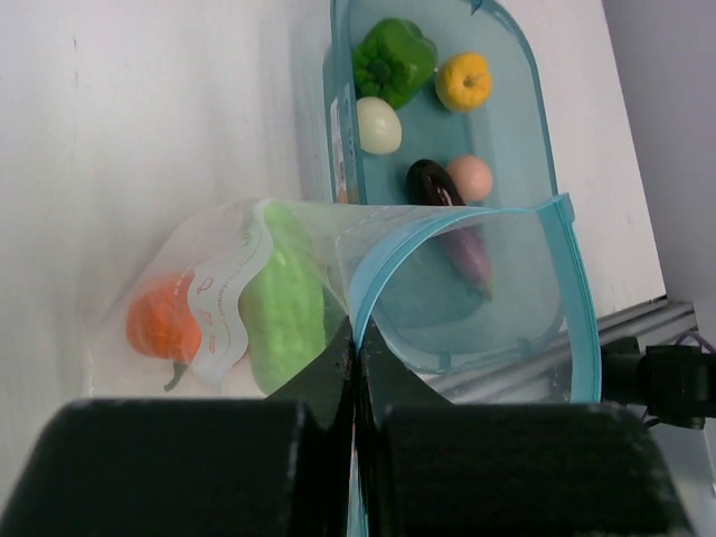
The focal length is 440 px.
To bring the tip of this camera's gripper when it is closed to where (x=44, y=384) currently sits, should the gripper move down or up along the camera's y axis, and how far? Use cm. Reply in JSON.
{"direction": "down", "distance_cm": 5.6}

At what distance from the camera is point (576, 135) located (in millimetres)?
636

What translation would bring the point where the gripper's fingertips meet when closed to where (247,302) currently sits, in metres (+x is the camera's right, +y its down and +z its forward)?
(-0.059, -0.001, 0.083)

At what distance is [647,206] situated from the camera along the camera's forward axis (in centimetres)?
71.9

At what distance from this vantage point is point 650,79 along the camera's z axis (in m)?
0.748

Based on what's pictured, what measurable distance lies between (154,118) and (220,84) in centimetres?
6.5

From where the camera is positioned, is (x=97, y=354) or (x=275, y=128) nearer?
(x=97, y=354)

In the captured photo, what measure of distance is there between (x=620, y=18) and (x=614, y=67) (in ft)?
0.407

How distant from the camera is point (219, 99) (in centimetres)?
36.6

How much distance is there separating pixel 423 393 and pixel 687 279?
0.862 meters

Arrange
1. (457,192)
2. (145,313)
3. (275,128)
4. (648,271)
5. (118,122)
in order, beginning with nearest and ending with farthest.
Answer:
(145,313), (118,122), (275,128), (457,192), (648,271)

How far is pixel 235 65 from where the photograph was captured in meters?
0.377

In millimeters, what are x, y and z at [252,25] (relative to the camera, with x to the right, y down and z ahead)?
(-98, -221, 388)

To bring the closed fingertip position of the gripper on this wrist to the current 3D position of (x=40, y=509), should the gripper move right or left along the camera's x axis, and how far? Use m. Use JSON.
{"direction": "left", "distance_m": 0.021}

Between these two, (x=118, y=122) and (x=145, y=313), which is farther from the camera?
(x=118, y=122)

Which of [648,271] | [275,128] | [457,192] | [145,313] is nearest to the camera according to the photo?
[145,313]

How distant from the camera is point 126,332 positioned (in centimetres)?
28.6

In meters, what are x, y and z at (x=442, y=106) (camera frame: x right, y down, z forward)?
(0.092, -0.189, 0.498)

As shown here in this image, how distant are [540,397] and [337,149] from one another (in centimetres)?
38.2

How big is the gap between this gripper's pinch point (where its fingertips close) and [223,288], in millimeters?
111

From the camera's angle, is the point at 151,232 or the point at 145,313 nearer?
the point at 145,313

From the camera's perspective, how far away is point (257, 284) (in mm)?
231

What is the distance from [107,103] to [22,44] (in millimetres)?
59

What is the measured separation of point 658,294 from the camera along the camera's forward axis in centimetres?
70.5

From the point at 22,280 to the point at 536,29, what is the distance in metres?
0.674

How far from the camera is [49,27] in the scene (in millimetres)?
307

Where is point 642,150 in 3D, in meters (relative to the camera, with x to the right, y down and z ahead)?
(0.502, -0.217, 0.773)
